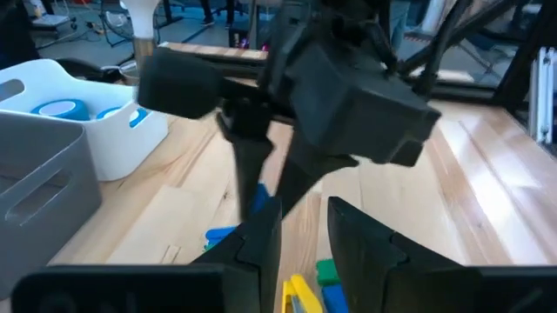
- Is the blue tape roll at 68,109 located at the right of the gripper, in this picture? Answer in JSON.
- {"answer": false}
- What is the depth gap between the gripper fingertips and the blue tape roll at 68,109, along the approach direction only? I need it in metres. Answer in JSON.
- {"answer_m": 0.280}
